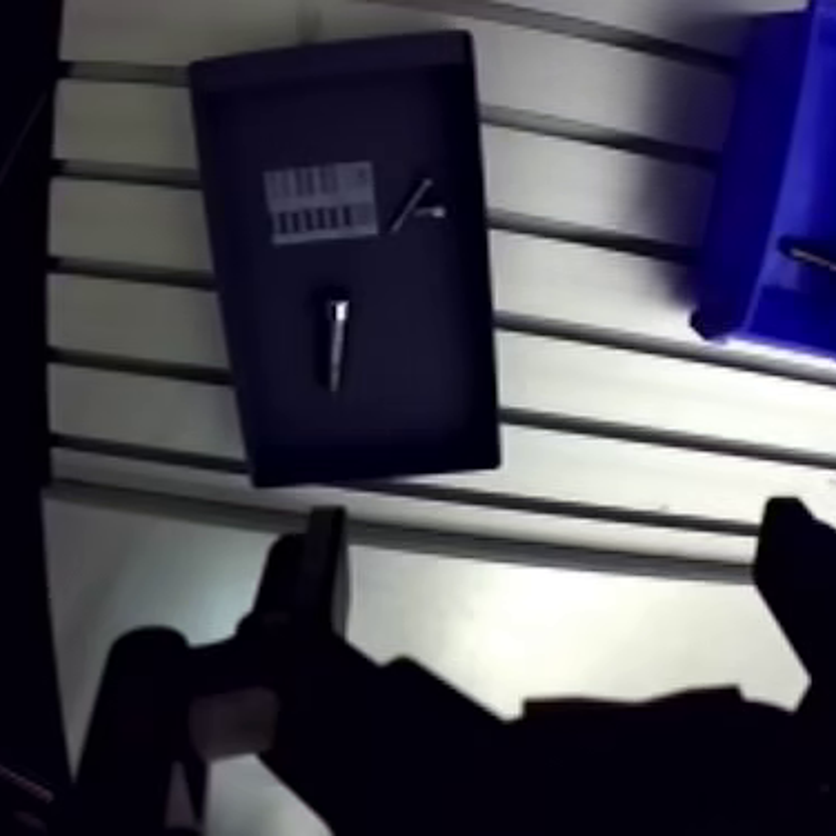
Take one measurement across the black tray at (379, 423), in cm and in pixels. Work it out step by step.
True size ≈ 12.8 cm
Edge pixels: (215, 275), (487, 247)
Size in the image = √((487 - 215)² + (275 - 247)²) = 273 px
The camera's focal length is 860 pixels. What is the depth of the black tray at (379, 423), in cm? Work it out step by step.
Depth = focal length × true size / size in the image = 860 × 12.8 / 273 = 40.3 cm
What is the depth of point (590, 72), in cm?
37.4
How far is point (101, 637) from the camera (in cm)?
48.4
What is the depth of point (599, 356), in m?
0.431
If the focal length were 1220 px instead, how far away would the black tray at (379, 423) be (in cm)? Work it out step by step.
Depth = focal length × true size / size in the image = 1220 × 12.8 / 273 = 57.2 cm
